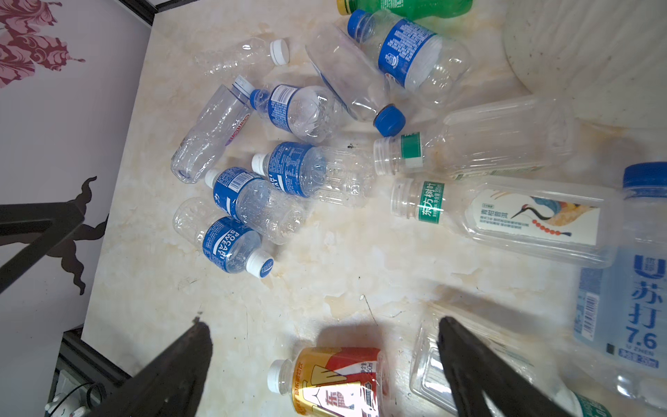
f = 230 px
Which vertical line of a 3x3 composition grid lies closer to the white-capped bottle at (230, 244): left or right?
left

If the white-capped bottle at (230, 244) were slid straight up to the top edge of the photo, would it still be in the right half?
no

